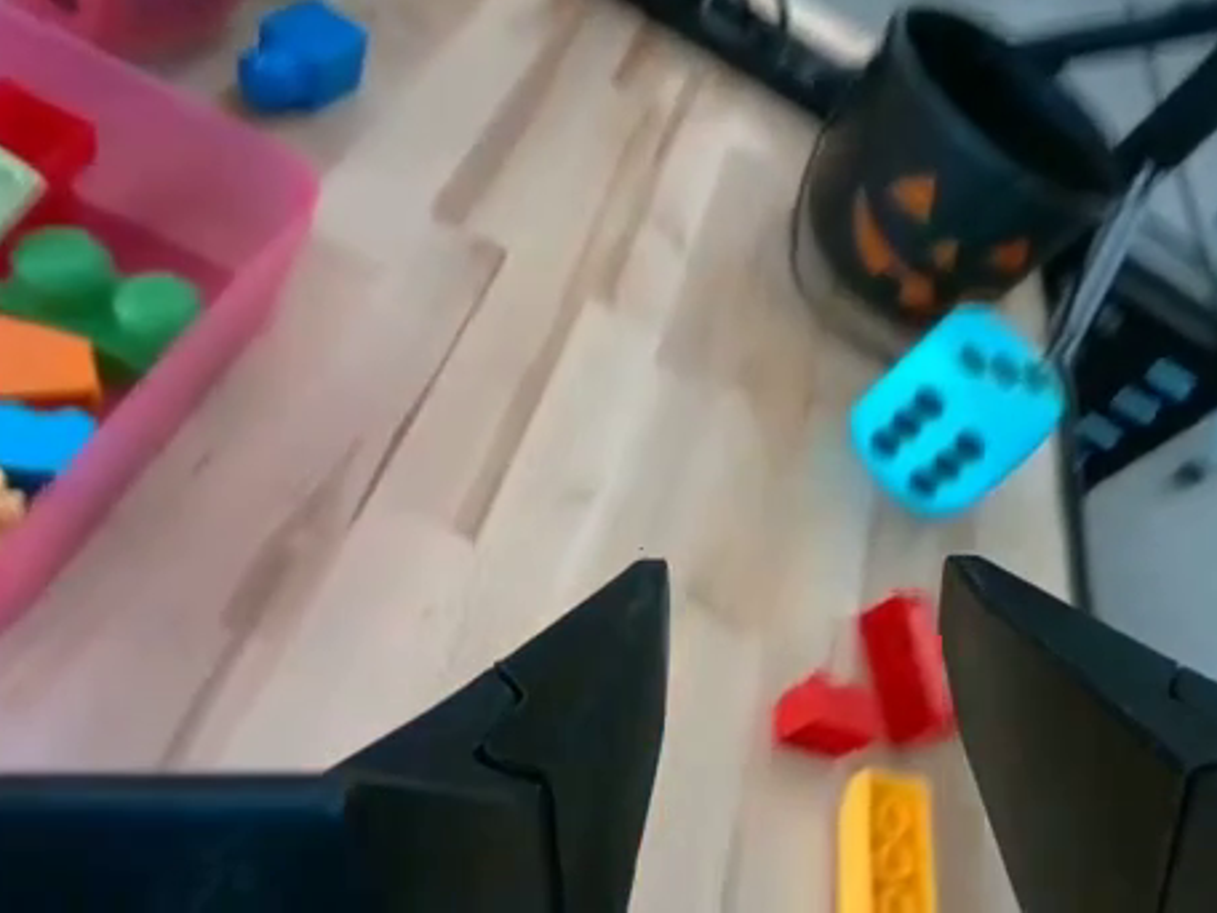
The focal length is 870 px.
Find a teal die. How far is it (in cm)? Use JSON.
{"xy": [956, 417], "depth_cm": 42.7}
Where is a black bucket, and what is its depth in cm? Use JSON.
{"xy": [962, 177], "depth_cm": 45.4}
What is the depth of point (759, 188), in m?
0.569
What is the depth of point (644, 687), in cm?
8.6
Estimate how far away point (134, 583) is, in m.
0.277
